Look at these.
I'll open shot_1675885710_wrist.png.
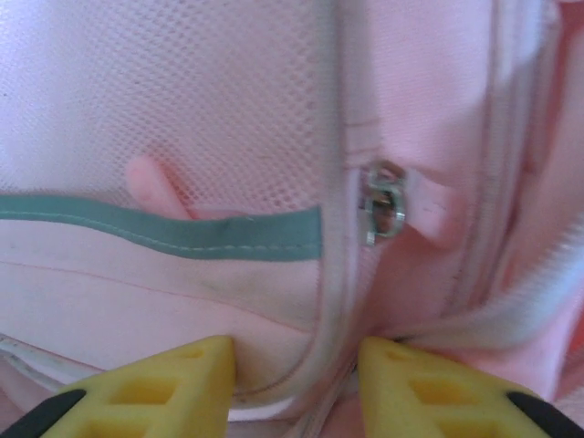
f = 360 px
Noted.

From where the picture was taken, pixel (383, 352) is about eight centimetres away.
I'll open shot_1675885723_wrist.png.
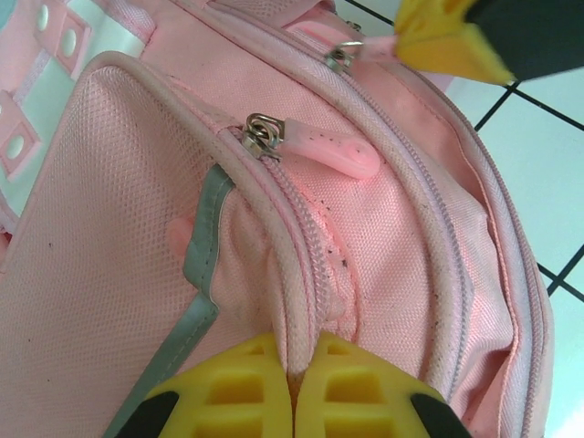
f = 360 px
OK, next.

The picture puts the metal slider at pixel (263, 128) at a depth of ten centimetres.
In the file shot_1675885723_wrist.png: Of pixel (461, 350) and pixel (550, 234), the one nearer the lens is pixel (461, 350).
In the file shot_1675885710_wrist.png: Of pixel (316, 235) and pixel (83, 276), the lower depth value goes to pixel (316, 235).
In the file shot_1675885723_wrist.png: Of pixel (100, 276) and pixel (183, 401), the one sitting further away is pixel (100, 276).
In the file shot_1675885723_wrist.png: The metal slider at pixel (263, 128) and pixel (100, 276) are eight centimetres apart.
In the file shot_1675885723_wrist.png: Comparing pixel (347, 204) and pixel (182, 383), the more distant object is pixel (347, 204).
